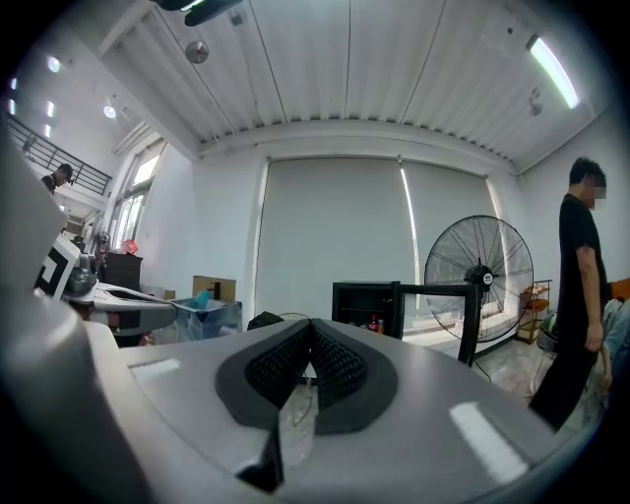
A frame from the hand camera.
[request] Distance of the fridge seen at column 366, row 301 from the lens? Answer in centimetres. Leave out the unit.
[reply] 93.0
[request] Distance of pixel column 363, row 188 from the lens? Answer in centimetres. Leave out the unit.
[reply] 172.4
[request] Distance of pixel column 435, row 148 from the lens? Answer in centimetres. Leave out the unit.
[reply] 155.3
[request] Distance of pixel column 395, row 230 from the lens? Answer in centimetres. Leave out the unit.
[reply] 159.1
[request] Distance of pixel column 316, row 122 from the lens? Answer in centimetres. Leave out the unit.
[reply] 161.9
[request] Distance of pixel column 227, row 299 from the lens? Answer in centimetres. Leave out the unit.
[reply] 141.9
